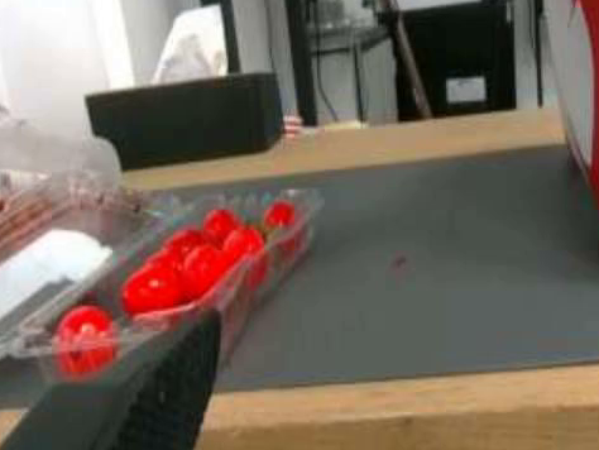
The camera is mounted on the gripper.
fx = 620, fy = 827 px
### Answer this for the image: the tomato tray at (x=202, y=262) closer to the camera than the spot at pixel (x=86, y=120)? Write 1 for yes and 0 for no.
1

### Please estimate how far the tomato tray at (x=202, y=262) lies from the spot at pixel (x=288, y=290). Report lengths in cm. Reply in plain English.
The Euclidean distance from the tomato tray at (x=202, y=262) to the spot at pixel (x=288, y=290) measures 5.9 cm.

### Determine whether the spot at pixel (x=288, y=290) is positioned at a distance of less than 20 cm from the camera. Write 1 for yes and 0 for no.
0

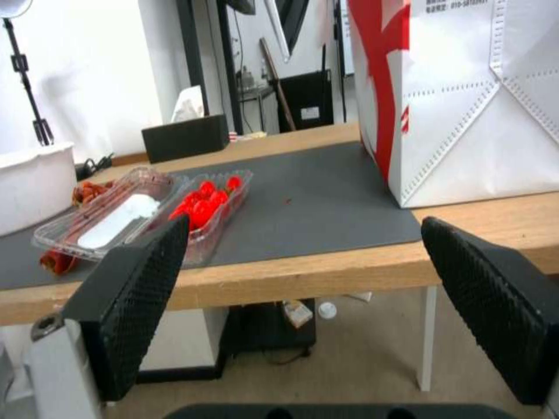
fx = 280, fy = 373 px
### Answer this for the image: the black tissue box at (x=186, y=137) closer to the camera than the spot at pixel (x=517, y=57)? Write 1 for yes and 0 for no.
0

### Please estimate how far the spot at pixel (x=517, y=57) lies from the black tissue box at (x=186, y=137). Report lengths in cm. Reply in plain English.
The Euclidean distance from the spot at pixel (x=517, y=57) to the black tissue box at (x=186, y=137) measures 74.1 cm.

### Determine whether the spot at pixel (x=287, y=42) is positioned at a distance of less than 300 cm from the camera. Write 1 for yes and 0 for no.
1

